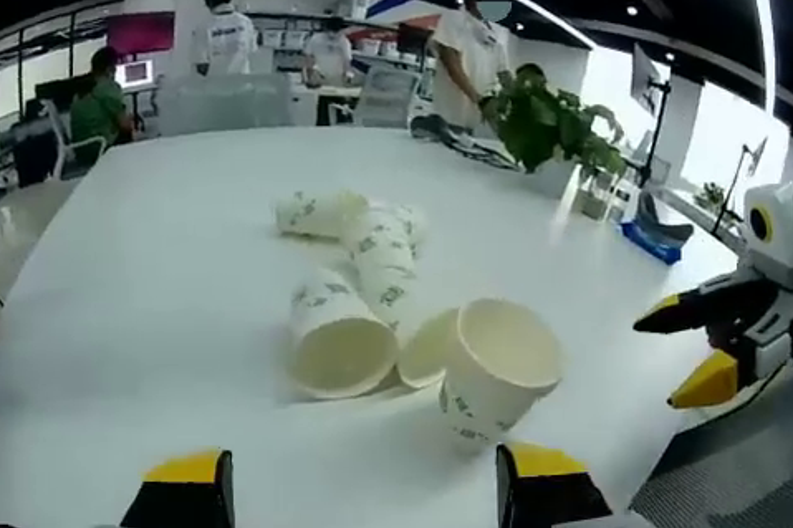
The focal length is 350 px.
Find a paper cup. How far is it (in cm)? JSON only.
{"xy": [343, 346], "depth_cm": 23.0}
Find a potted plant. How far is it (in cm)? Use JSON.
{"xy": [542, 124], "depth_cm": 66.9}
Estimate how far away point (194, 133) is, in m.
0.934
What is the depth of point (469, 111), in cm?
145.9
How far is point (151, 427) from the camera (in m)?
0.202
